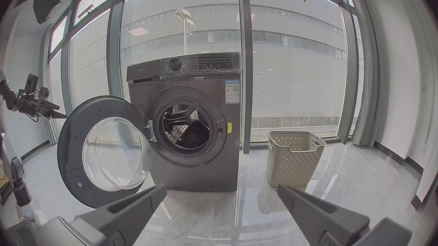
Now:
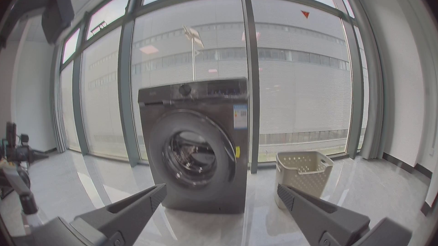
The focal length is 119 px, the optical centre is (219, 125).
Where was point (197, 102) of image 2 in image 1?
[187, 77]
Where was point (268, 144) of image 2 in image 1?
[260, 127]
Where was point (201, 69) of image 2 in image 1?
[194, 51]
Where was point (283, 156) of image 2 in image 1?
[275, 136]
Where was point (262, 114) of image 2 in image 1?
[254, 96]
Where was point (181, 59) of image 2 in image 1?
[173, 40]
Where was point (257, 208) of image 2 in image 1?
[249, 187]
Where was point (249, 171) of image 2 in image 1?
[241, 150]
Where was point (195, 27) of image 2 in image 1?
[188, 8]
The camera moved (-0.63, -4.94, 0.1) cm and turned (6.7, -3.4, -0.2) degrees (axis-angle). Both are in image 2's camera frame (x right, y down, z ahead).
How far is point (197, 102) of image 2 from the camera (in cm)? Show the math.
Same point in image 1: (187, 77)
Lens distortion: small
Without the rotation = (187, 77) rotated by (-6.7, 3.4, 0.2) degrees = (196, 93)
Shift in y = 93 - 102 = -9 px, too small to triangulate
Depth ≈ 54.2 cm
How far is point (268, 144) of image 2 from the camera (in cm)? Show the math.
Same point in image 1: (260, 127)
Lens distortion: small
Without the rotation = (260, 127) rotated by (-6.7, 3.4, 0.2) degrees = (268, 141)
Shift in y = 141 - 144 = -3 px, too small to triangulate
Depth ≈ 118.9 cm
